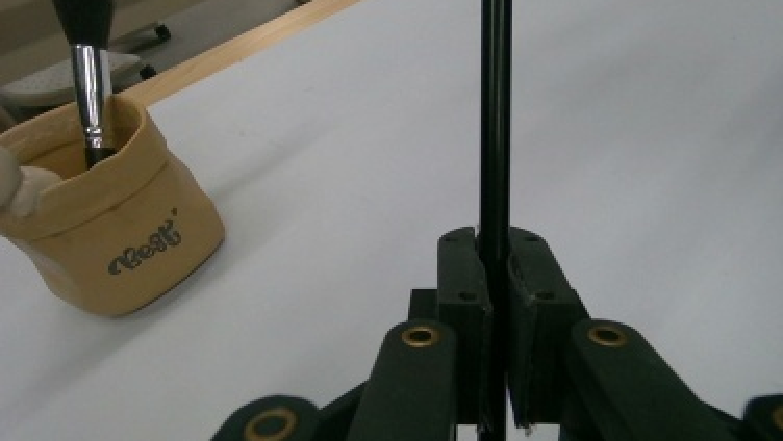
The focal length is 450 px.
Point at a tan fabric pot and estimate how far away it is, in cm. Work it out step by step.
Location: (121, 231)
Edges: (35, 118), (161, 294)
Apparent size = √((161 - 35)² + (294 - 118)²) = 216 px
Physical size ≈ 10.0 cm
Distance = focal length × physical size / apparent size = 450 × 10.0 / 216 = 20.8 cm
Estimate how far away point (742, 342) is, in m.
0.184
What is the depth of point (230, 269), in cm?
24.2
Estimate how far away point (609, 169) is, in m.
0.254
